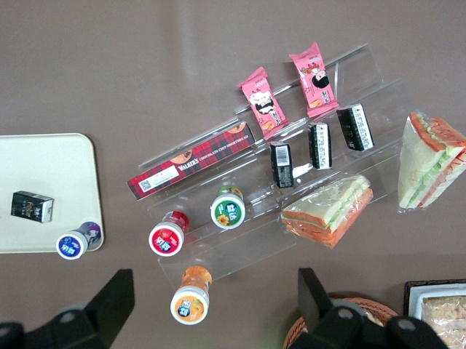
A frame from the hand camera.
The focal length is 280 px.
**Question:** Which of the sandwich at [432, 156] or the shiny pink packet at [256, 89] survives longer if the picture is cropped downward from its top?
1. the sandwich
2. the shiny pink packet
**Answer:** 1

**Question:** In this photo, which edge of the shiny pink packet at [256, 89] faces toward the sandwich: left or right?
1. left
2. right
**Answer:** 2

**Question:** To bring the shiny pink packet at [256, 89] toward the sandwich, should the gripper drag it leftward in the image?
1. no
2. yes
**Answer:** 1

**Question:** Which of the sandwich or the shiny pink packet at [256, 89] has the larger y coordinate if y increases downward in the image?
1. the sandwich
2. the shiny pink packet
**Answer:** 1

